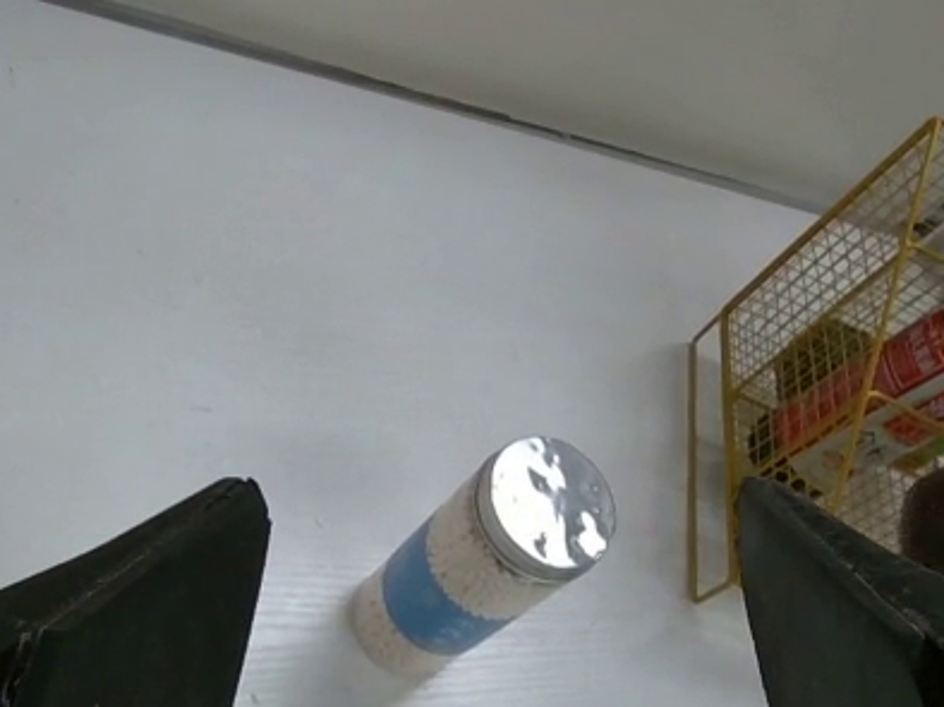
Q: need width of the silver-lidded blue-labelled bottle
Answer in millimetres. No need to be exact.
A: 53 mm
